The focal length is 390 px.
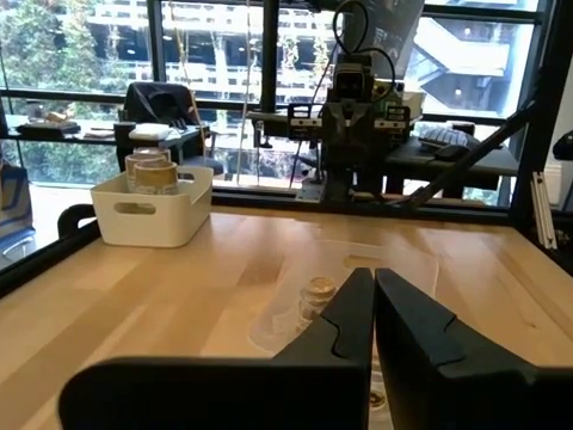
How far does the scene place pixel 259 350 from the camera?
1.218 ft

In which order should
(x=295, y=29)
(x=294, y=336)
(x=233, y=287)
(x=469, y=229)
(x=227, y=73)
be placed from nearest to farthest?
(x=294, y=336) < (x=233, y=287) < (x=469, y=229) < (x=295, y=29) < (x=227, y=73)

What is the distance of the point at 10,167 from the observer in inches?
109.07

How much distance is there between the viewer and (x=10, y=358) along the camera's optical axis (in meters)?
0.361

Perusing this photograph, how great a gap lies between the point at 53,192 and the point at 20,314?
333.5cm

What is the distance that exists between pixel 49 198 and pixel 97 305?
3.237 meters

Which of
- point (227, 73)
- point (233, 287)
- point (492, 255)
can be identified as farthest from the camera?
point (227, 73)

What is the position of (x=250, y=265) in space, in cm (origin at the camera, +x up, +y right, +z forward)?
(-7.0, -4.8, 54.0)

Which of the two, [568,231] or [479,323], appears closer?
[479,323]

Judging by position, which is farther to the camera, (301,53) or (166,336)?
(301,53)

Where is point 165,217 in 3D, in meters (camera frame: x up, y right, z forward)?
(-0.004, -0.172, 0.574)

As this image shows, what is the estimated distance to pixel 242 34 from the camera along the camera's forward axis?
3144 millimetres

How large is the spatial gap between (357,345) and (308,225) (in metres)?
0.631

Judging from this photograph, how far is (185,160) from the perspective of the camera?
105.96 inches

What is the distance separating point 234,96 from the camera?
3276 mm

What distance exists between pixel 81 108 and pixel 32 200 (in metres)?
0.844

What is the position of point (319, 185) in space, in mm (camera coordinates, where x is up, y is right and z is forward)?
(65, 75, 860)

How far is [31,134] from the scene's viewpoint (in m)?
2.198

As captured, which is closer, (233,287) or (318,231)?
(233,287)

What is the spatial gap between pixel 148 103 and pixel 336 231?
276.0 cm

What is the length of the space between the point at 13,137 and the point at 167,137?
2.702ft

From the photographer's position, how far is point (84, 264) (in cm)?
53.5

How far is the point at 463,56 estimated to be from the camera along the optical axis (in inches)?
117.72
